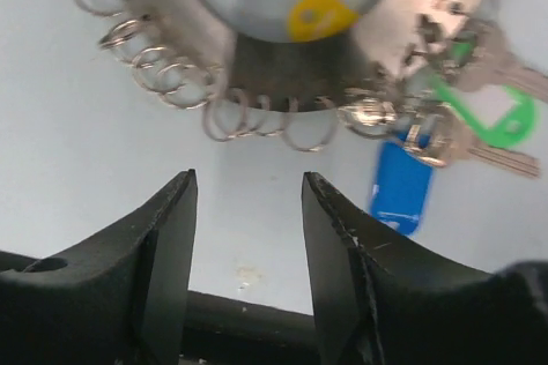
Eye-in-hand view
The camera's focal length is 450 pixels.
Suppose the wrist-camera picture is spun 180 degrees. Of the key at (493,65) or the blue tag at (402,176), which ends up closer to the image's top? the blue tag
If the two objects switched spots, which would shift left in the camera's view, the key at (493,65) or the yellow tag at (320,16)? the key
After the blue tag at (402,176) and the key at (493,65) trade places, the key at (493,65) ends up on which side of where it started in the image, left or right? left
